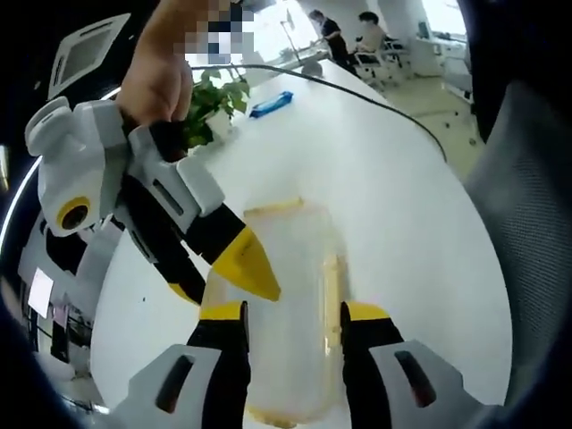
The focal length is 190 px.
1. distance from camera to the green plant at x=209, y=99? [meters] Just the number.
0.49
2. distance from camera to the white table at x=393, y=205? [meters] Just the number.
0.20
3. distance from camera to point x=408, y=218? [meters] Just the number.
0.18
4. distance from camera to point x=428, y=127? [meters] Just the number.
1.32
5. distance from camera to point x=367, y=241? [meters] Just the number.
0.19
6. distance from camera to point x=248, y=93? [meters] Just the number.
0.63
